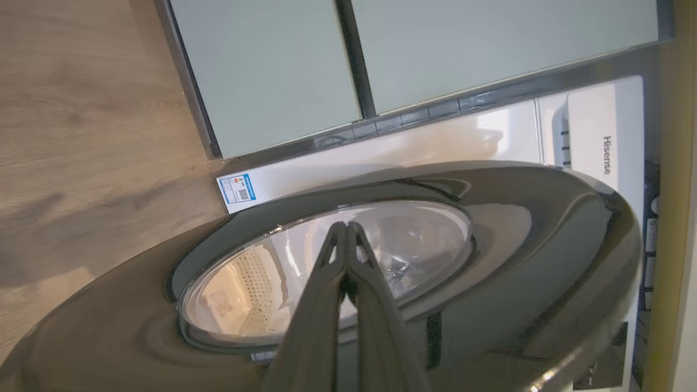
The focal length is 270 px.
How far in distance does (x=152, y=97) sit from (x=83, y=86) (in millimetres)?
130

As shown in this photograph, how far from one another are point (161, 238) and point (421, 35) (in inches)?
25.63

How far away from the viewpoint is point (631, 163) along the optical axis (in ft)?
1.161

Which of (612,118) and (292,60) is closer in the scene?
(612,118)

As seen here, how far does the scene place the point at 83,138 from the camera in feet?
1.579

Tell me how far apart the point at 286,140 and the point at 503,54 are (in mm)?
406

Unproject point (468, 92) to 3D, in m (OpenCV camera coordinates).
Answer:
(0.182, -0.145, 0.395)

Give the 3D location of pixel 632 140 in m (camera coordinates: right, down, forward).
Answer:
(0.392, -0.068, 0.345)

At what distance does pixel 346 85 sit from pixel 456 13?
192mm

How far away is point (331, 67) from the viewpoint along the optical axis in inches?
17.99

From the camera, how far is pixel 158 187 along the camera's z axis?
0.593 metres

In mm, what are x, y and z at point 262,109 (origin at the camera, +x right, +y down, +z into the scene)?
(-176, -167, 550)

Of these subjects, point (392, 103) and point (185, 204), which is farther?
point (185, 204)

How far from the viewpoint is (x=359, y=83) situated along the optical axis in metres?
0.448

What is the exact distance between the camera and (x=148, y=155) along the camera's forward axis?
581mm

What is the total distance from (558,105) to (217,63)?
2.046 ft

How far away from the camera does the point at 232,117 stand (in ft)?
1.946

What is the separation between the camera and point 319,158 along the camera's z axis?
1.754 ft

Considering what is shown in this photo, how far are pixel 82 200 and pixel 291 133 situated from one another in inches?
15.93

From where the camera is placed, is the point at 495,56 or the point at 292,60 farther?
the point at 292,60

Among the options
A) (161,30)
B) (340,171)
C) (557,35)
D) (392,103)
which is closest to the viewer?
(557,35)

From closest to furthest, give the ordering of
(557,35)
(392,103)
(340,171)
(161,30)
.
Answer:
1. (557,35)
2. (392,103)
3. (340,171)
4. (161,30)

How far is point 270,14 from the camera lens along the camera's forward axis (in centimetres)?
46.9
